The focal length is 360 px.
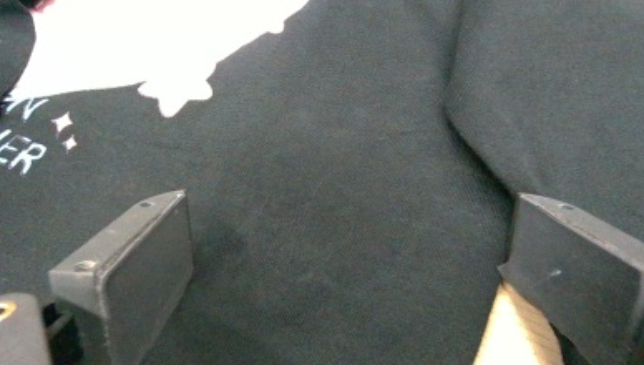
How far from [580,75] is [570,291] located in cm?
8.7

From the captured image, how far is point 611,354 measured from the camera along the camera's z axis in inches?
2.61

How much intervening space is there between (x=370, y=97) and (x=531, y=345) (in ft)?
0.28

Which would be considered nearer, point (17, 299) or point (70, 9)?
point (17, 299)

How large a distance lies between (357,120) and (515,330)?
7.2cm

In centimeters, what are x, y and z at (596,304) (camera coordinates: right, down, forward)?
(5.3, 2.3, 6.9)

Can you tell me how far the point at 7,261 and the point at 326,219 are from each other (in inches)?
3.08

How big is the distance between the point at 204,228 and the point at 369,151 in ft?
0.17

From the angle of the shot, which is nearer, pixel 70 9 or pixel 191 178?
pixel 191 178

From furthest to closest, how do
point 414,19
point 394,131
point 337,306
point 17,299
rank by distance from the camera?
point 414,19, point 394,131, point 337,306, point 17,299

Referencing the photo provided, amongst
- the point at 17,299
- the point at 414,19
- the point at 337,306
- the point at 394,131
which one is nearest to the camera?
the point at 17,299

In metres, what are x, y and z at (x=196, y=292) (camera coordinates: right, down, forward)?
(-0.031, 0.027, 0.087)

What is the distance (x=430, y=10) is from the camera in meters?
0.15

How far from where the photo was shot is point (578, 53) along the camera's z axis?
13.0 centimetres

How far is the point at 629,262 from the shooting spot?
2.49 inches

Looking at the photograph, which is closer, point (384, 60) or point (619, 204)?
point (619, 204)

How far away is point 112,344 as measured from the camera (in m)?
0.06

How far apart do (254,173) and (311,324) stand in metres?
0.04

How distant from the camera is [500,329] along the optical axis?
8.7cm

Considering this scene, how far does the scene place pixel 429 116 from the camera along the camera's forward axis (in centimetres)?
12.0

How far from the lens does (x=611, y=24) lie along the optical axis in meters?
0.14

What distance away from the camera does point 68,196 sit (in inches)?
3.69

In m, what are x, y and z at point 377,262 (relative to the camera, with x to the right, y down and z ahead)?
(0.014, 0.021, 0.092)
